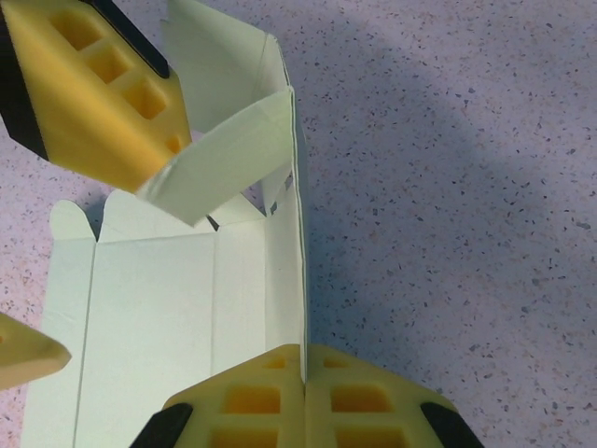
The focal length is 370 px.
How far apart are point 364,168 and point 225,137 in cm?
16.9

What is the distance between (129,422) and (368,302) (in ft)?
0.562

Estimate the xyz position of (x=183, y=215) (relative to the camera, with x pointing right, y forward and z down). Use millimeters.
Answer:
(-33, 104, -4)

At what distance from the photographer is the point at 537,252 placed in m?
0.213

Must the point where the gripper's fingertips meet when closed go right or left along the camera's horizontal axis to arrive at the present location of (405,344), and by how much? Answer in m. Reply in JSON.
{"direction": "right", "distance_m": 0.061}

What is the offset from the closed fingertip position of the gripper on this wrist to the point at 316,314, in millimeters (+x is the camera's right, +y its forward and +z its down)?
(9, 135, 19)

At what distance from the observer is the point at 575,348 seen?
0.651ft

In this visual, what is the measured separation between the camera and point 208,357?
0.232 metres

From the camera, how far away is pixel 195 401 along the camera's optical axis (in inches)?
2.54

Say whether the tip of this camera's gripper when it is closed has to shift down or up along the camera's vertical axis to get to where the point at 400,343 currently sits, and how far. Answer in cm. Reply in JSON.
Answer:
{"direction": "down", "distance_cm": 3.4}

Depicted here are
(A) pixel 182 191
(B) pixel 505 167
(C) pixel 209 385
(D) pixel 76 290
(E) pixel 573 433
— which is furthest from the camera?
(D) pixel 76 290

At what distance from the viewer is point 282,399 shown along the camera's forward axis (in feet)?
0.219

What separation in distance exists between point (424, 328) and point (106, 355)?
20.7 centimetres

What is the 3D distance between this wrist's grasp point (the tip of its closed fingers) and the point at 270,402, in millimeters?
22

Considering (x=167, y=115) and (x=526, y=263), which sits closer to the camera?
(x=167, y=115)

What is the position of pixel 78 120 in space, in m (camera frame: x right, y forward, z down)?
(-0.062, 0.102, -0.030)

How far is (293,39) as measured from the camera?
0.280 m

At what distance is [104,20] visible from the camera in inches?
3.86

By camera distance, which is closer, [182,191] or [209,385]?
[209,385]

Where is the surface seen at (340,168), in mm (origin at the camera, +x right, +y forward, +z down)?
(28, 248, -40)

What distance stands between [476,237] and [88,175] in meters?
0.206

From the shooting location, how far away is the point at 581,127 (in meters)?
0.225

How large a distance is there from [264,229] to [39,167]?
8.00 inches

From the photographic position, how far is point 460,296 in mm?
215

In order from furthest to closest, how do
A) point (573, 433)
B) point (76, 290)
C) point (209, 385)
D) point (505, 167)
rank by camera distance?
point (76, 290) → point (505, 167) → point (573, 433) → point (209, 385)

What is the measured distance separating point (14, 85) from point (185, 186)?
0.196 feet

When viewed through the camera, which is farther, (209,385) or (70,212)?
(70,212)
